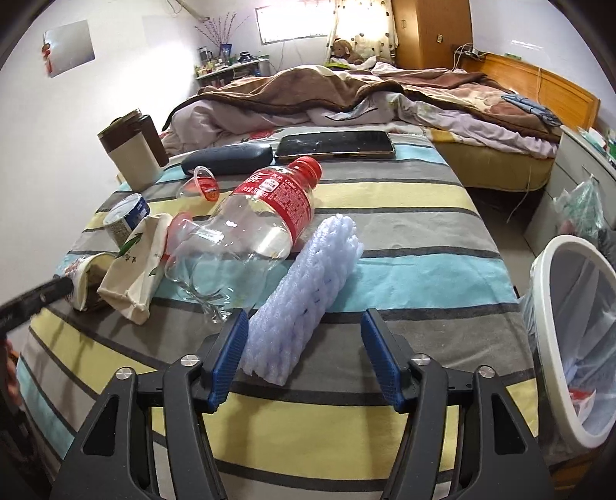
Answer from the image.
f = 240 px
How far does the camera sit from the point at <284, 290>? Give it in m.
approximately 0.128 m
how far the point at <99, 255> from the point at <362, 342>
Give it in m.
approximately 0.235 m
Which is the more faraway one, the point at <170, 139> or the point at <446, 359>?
the point at <170, 139>
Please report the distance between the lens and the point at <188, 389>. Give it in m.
approximately 0.060 m
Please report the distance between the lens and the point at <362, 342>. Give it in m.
approximately 0.127 m
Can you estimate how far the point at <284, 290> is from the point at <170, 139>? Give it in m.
approximately 0.850 m
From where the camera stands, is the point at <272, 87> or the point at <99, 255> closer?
the point at <99, 255>
